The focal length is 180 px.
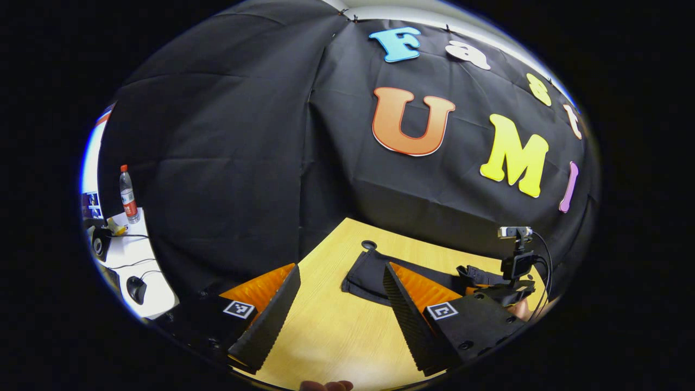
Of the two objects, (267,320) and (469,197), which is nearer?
(267,320)

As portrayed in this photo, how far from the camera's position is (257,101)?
0.48 m

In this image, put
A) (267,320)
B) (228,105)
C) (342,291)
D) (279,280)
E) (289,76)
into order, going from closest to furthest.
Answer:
(267,320) < (279,280) < (342,291) < (228,105) < (289,76)

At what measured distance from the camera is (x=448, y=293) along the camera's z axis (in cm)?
8.2

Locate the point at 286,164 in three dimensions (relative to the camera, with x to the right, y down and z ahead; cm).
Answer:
(-24.5, -16.1, 67.2)

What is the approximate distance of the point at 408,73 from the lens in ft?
1.67

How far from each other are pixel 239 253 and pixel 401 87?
3.436 feet

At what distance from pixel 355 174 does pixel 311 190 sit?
0.23m

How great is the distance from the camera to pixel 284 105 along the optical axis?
0.56m

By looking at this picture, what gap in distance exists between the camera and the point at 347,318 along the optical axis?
0.881ft

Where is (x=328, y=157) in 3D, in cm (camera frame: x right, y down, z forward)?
(-7.7, -19.8, 70.9)

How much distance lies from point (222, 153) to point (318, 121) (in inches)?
16.33

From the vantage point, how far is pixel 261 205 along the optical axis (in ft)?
2.12

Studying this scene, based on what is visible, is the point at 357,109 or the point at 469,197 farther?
the point at 357,109

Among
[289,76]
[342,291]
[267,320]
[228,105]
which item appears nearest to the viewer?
[267,320]

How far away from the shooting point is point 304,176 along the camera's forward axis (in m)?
0.76

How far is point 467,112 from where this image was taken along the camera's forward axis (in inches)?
17.93

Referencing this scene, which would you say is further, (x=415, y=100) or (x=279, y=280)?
(x=415, y=100)

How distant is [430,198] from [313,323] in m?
0.57

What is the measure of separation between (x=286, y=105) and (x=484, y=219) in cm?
91.9

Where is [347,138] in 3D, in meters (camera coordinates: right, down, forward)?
(0.003, -0.278, 0.660)

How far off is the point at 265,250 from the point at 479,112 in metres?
1.12

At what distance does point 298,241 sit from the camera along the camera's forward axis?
829mm
